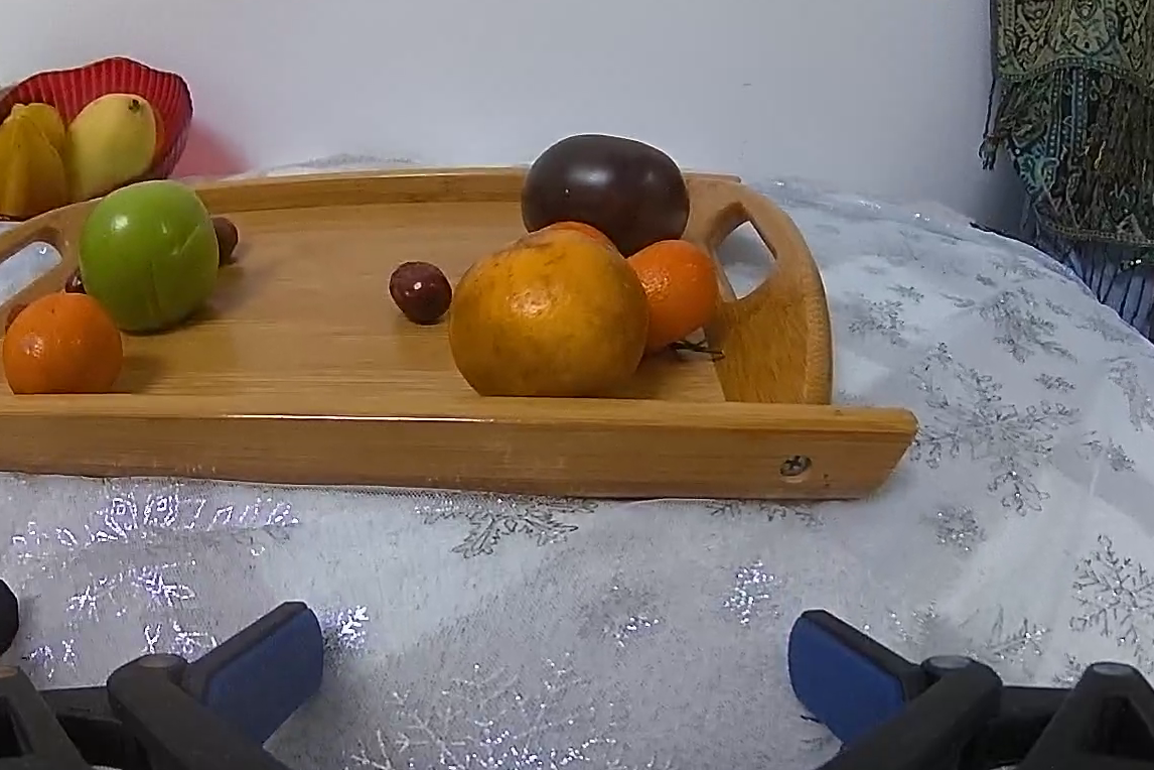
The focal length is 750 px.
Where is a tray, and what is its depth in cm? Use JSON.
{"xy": [272, 355], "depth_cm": 24.4}
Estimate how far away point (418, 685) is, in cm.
14.6
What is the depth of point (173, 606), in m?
0.159
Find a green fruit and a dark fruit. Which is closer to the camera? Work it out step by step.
Green fruit: pixel (149, 246), depth ≈ 23.8 cm
Dark fruit: pixel (618, 186), depth ≈ 26.2 cm
Comparison: 23.8 < 26.2
Closer: green fruit
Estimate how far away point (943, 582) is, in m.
0.167
